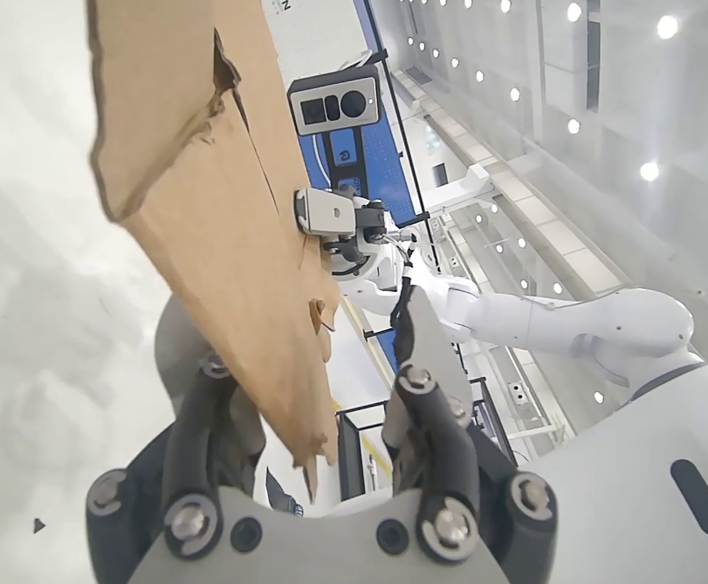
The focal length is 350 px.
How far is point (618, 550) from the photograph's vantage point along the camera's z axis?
0.330 metres

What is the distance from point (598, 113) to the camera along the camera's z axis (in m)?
4.532

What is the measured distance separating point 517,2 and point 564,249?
11.852 ft

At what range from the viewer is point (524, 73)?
532.3 cm

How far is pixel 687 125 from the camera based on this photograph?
357.0 cm

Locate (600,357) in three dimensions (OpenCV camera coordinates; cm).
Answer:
(35.9, 9.5, 51.7)

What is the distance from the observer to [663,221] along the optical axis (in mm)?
4259

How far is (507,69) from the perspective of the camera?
5586mm

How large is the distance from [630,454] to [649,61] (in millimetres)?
5097

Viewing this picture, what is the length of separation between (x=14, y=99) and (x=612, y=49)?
5.640m

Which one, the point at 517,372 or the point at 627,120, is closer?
the point at 627,120

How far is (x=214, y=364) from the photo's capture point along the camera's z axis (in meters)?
0.091

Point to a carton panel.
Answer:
[199,146]

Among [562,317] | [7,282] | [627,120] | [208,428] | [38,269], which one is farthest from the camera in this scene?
[627,120]

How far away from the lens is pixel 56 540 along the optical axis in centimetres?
17.6

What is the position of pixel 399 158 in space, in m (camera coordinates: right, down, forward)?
(0.398, -1.177, 3.052)

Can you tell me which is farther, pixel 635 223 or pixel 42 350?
pixel 635 223

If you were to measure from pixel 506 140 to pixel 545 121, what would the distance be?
86.0 cm
